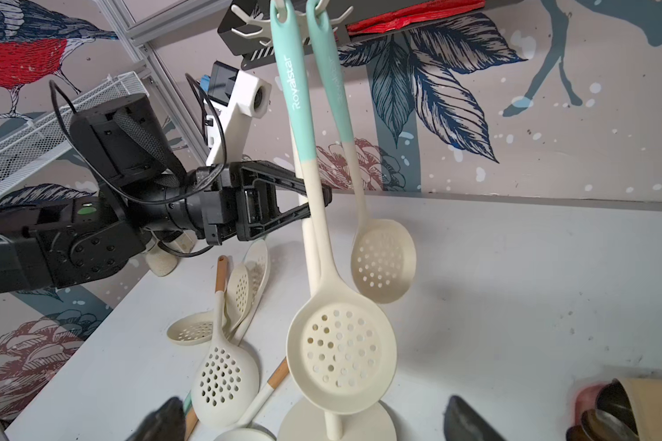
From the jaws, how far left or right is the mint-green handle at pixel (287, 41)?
18 mm left
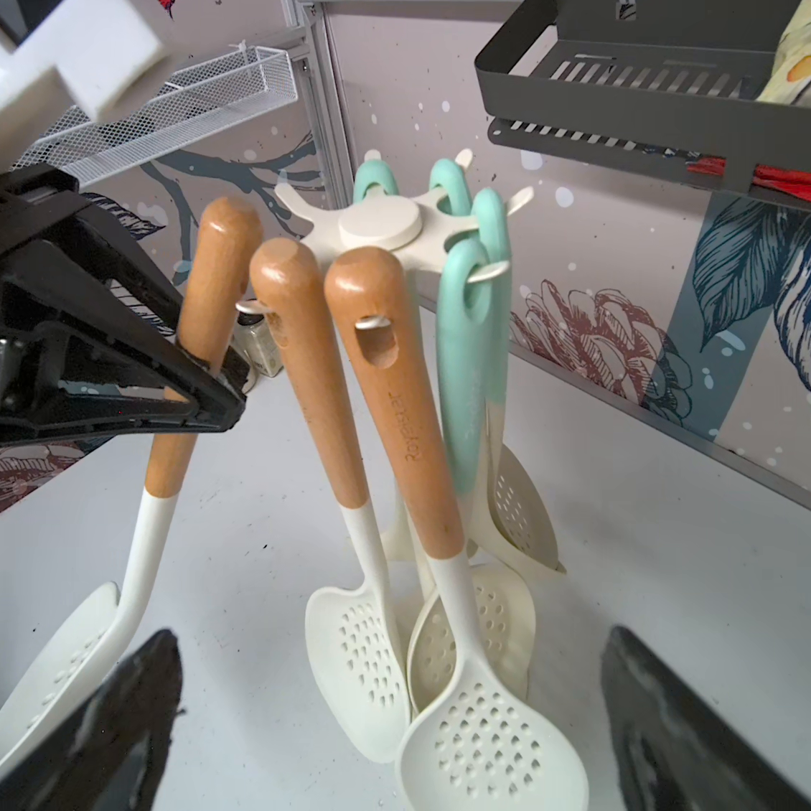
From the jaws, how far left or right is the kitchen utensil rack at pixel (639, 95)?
151 mm right
